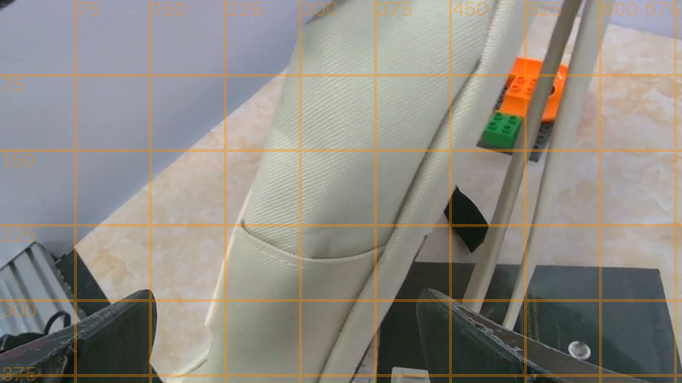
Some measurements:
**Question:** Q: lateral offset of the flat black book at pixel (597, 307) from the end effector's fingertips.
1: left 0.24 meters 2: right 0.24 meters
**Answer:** 2

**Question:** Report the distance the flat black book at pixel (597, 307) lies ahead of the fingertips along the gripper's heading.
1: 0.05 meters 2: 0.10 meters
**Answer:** 2

